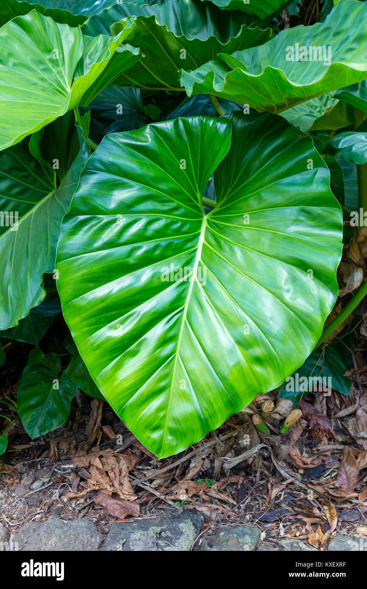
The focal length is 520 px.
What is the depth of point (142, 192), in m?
1.043
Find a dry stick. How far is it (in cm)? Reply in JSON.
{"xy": [185, 457], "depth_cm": 140.1}
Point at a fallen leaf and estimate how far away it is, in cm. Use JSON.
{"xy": [116, 506], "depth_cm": 132.0}
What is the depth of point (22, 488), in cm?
141.1
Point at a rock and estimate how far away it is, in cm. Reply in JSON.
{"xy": [155, 534], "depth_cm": 122.8}
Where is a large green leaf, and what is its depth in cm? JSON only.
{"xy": [223, 261], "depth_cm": 102.1}
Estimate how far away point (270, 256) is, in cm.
100.4
